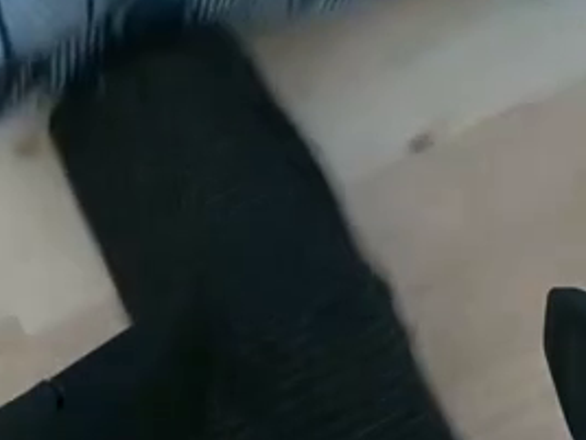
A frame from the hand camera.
Q1. From where this photo was taken, how far away is the black oblong tube at (270, 360) (inches)? No need to be exact. Format: JSON
A1. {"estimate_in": 5}

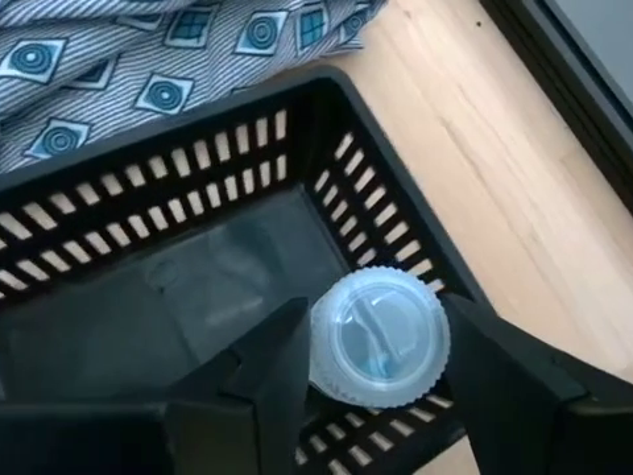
Q2. From where this photo was taken, how far away is the white bottle at (379, 335) (inches)? No need to be exact. Format: JSON
A2. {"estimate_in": 4}

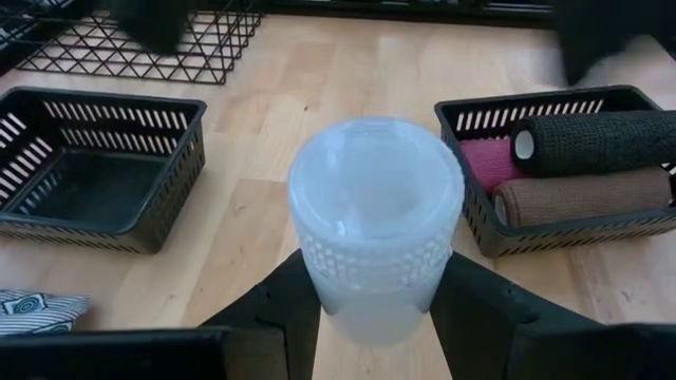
Q3. From where this photo was taken, how far away is the small white bottle at (376, 221) (inches)? No need to be exact. Format: JSON
A3. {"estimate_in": 2}

